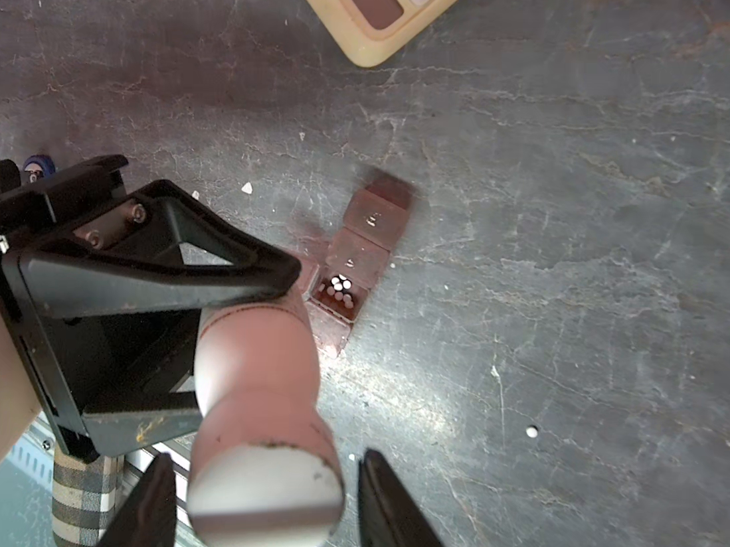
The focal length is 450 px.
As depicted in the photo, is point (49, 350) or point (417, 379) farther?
point (417, 379)

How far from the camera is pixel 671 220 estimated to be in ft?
1.03

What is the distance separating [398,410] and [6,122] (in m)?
0.44

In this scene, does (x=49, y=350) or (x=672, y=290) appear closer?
(x=49, y=350)

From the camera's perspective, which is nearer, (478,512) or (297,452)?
(297,452)

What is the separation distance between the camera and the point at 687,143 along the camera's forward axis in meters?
0.30

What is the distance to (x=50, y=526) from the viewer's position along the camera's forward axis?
1.465 ft

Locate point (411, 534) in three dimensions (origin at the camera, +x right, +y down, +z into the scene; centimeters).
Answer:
(0.6, 3.8, 7.8)

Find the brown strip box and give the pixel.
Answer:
[371,222]

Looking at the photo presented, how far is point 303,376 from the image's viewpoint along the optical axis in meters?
0.11

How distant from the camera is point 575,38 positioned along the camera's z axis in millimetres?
299

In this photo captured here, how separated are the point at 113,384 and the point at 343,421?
0.24 meters

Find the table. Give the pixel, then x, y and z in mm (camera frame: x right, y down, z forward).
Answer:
(597, 186), at (138, -53, 315)

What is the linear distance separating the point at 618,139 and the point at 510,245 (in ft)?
0.27

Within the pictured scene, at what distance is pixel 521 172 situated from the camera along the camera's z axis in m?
0.32

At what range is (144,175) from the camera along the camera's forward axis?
0.36 m

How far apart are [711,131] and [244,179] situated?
11.49 inches

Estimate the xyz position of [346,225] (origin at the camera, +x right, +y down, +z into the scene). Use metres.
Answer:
(-0.015, -0.032, 0.318)

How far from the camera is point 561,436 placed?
0.35 m
